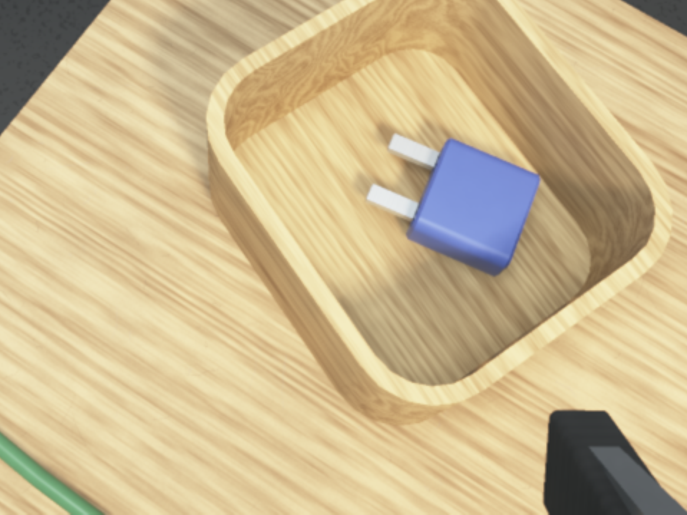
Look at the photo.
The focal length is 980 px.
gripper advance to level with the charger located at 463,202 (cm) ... 22.4
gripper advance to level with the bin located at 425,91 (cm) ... 26.9
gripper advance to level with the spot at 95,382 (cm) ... 20.5
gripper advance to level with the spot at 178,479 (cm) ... 18.9
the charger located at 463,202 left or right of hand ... right
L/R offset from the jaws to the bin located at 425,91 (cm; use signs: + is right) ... 6.6
